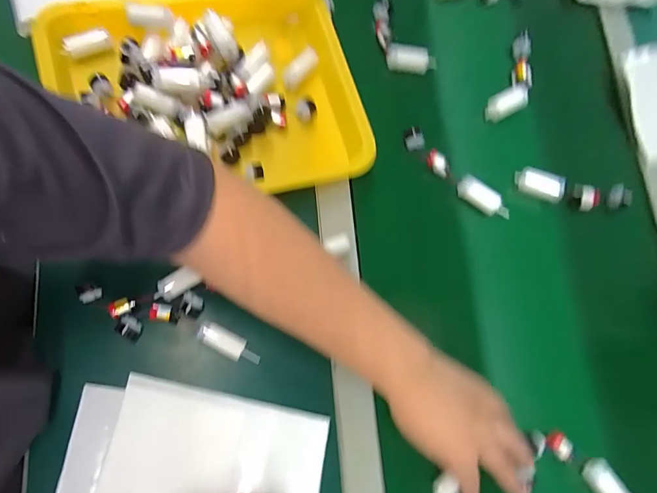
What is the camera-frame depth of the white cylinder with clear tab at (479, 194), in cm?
46.9
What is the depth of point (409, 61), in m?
0.493
